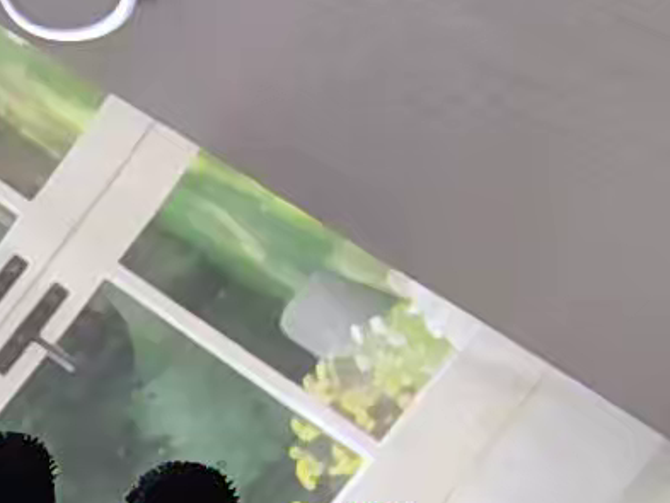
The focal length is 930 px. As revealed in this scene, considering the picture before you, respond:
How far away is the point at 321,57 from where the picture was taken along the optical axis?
37.9 cm

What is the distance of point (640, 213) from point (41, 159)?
16.90 inches

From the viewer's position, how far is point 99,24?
1.542ft

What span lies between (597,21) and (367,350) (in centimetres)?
31.2

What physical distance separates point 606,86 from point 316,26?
0.114m

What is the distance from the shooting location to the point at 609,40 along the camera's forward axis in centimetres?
26.9

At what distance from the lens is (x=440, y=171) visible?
39.6 cm

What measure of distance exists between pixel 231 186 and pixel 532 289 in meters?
0.233

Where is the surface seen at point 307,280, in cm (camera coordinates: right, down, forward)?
(-1.8, 1.8, 57.8)

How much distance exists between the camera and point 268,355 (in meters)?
0.567

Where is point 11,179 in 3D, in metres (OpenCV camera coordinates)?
(-0.223, -0.054, 0.638)

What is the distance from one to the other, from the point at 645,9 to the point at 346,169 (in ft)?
0.714

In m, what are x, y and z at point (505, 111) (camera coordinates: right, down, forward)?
(0.049, -0.042, 0.331)

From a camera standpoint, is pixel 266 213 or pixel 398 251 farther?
pixel 266 213

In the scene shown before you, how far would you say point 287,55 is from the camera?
0.399m

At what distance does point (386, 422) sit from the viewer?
540 millimetres

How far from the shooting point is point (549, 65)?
11.58 inches

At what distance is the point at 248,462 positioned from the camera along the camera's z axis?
546 millimetres

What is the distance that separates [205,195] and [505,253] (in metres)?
0.242
